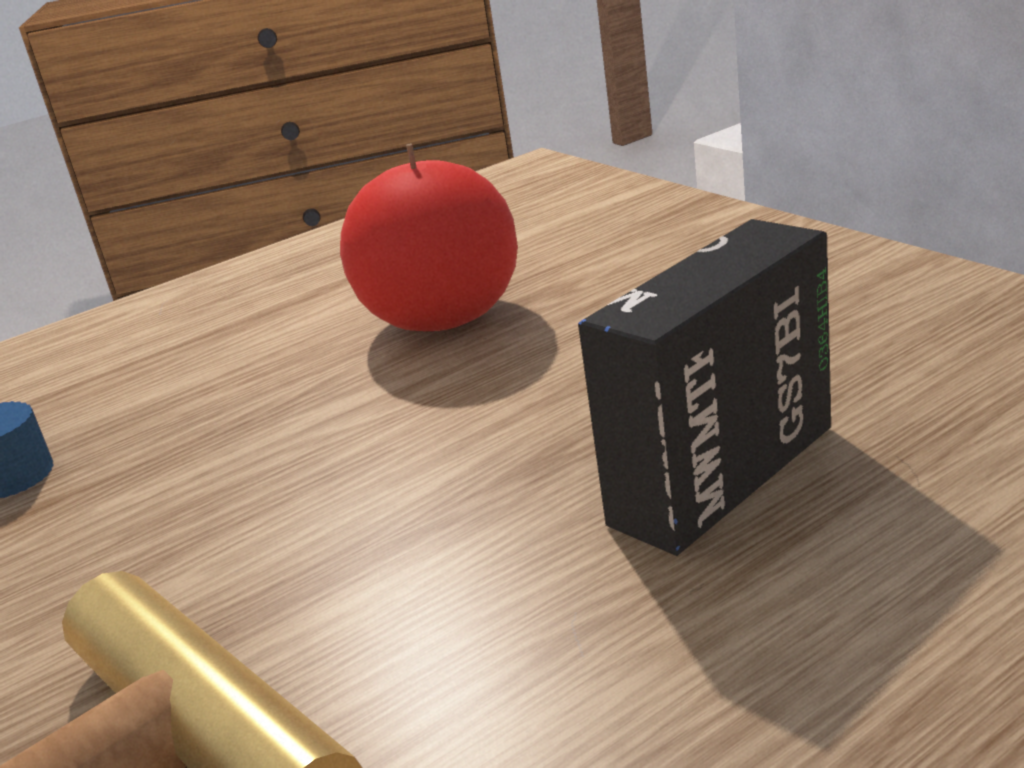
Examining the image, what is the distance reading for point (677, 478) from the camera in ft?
1.070

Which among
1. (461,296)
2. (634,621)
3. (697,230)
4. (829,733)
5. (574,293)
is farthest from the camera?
(697,230)

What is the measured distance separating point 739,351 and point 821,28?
47.6 cm

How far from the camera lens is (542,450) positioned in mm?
401

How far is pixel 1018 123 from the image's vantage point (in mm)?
645

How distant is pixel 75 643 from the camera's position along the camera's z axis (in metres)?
0.318

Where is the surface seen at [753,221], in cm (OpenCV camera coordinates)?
(7.8, -5.2, 36.7)

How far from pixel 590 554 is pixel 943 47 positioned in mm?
466

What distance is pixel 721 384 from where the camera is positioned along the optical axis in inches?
13.00

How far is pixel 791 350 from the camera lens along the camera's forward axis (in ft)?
1.160

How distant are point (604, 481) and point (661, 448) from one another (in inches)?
1.23

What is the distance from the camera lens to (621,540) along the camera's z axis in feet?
1.142

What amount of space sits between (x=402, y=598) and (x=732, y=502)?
0.344ft

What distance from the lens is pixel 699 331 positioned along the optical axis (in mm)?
316

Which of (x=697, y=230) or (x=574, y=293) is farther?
(x=697, y=230)

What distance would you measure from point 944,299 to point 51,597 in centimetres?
34.8

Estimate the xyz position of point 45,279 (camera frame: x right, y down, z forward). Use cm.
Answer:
(-112.7, -25.2, 275.3)

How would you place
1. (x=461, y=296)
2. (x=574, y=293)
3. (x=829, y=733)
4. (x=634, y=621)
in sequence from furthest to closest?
(x=574, y=293), (x=461, y=296), (x=634, y=621), (x=829, y=733)

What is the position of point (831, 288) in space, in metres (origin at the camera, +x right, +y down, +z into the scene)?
(0.134, -0.040, 0.480)

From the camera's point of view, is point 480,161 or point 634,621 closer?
point 634,621

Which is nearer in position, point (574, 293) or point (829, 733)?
point (829, 733)

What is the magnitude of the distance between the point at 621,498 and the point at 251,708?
12.7 centimetres

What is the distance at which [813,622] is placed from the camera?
304mm
